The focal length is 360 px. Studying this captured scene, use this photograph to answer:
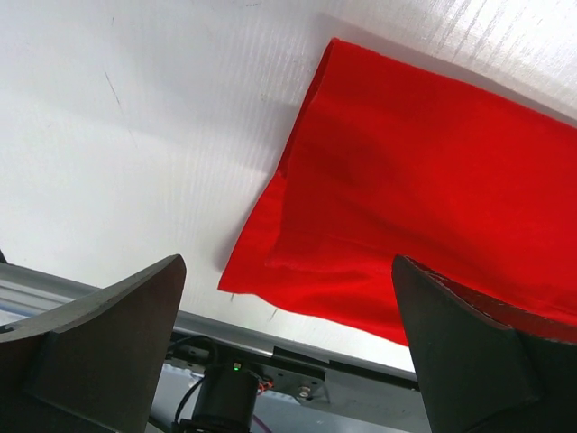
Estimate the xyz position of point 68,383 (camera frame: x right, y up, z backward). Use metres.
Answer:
(-0.047, -0.034, -0.073)

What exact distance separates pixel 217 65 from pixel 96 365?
13.3cm

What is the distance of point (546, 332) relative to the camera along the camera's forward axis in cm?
7.0

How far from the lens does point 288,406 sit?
47.8cm

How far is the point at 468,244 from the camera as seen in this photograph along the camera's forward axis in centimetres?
21.0

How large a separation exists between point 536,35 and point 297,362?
34.7 cm

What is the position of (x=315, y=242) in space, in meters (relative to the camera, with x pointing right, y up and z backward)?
(0.016, -0.013, -0.222)

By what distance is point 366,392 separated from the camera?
1.333 ft

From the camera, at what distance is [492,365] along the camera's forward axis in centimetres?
7.6

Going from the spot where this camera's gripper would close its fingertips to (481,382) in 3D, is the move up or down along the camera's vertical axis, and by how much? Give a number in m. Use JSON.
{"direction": "down", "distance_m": 0.019}

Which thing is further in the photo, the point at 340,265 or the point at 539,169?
the point at 340,265

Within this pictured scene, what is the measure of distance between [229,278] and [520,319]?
8.04 inches

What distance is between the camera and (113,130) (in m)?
0.199

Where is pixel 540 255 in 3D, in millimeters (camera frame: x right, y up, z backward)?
(146, -20, -204)

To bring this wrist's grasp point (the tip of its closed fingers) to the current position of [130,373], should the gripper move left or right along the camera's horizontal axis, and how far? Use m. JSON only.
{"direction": "left", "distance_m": 0.044}

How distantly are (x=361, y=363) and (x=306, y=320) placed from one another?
103mm

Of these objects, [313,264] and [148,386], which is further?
[313,264]

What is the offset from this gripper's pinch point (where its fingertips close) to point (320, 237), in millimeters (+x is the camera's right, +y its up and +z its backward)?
(20, 8, -70)

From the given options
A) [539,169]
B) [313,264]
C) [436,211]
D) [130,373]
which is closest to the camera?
[130,373]

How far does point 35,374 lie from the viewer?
0.210ft

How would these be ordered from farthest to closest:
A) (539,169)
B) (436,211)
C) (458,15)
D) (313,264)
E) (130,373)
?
1. (313,264)
2. (436,211)
3. (539,169)
4. (458,15)
5. (130,373)

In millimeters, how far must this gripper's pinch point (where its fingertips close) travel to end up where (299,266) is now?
90

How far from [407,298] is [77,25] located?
185 millimetres

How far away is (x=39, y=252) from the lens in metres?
0.301

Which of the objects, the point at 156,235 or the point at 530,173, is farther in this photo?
the point at 156,235

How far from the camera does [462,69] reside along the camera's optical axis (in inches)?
5.75

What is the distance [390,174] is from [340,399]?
341mm
